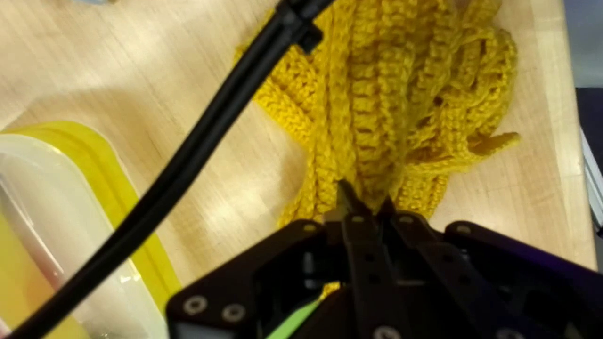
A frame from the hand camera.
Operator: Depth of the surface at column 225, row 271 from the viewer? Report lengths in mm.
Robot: 97 mm, roughly.
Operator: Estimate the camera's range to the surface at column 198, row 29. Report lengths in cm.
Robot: 21.2 cm or so.
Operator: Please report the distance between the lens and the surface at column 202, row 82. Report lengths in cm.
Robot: Roughly 22.7 cm.
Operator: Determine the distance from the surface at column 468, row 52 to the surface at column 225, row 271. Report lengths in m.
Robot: Straight line: 0.169 m.
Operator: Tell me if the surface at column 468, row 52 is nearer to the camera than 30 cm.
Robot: Yes.
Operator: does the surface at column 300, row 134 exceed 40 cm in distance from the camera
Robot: No.
